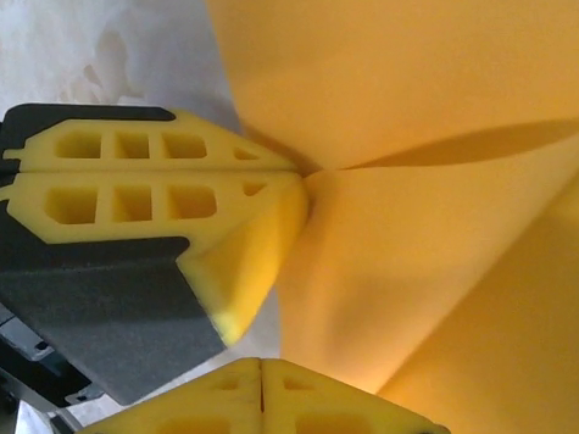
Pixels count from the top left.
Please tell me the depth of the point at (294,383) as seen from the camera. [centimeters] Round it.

8 cm, roughly.

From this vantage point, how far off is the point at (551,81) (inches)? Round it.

About 3 in from the camera.

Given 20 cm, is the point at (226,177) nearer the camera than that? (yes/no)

Yes

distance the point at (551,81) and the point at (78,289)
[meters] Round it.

It's about 0.09 m.

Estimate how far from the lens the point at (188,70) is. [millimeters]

About 139 mm from the camera.

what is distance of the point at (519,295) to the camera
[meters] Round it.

About 0.09 m from the camera.

